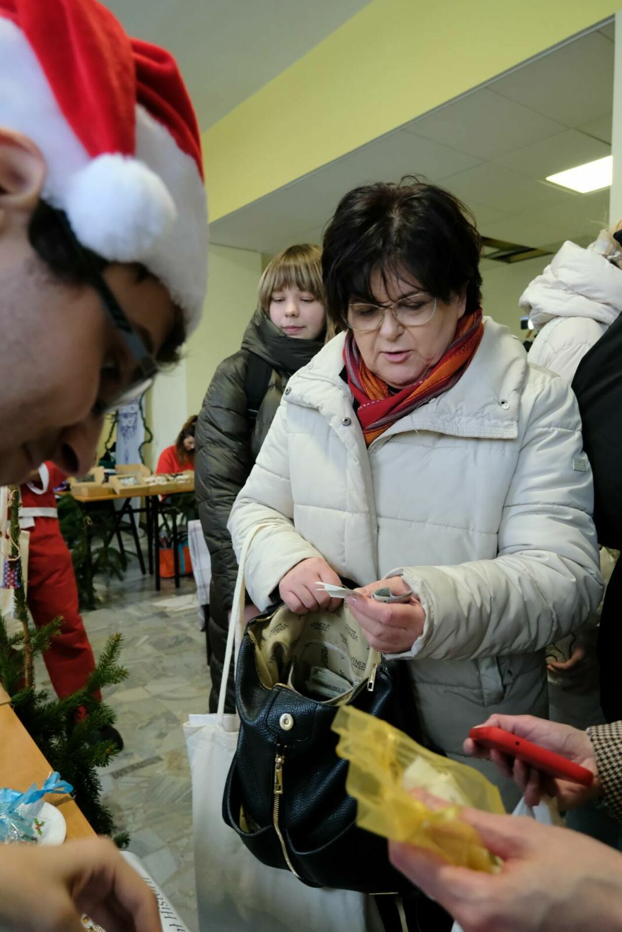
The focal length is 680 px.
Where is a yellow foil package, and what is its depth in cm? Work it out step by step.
Location: (409, 773)
Endpoints: (333, 724), (497, 862)
Span in pixels = √((497 − 333)² + (862 − 724)²) = 214 px
Physical span ≈ 17.5 cm
Depth = focal length × physical span ÷ span in pixels = 680 × 17.5 ÷ 214 = 55.6 cm
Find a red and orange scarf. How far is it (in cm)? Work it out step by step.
Location: (414, 394)
Endpoints: (356, 411), (483, 332)
Span in pixels = √((483 − 356)² + (411 − 332)²) = 150 px
Physical span ≈ 23.8 cm
Depth = focal length × physical span ÷ span in pixels = 680 × 23.8 ÷ 150 = 107.9 cm
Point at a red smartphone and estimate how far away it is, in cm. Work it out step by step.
Location: (530, 754)
Endpoints: (471, 729), (592, 780)
Span in pixels = √((592 − 471)² + (780 − 729)²) = 131 px
Physical span ≈ 13.7 cm
Depth = focal length × physical span ÷ span in pixels = 680 × 13.7 ÷ 131 = 71.1 cm
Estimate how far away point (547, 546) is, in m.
0.982
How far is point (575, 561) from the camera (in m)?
0.989
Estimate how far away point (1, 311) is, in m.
0.501
